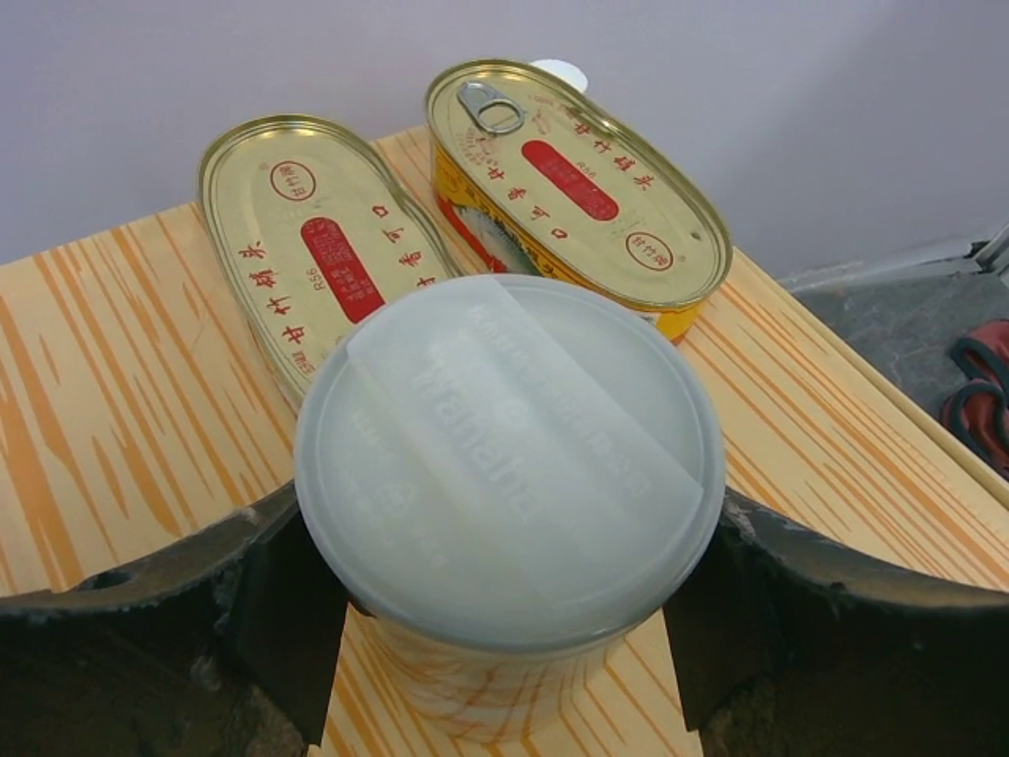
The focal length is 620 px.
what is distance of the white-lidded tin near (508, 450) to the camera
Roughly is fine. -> 9 centimetres
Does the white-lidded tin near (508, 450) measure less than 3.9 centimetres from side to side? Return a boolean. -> False
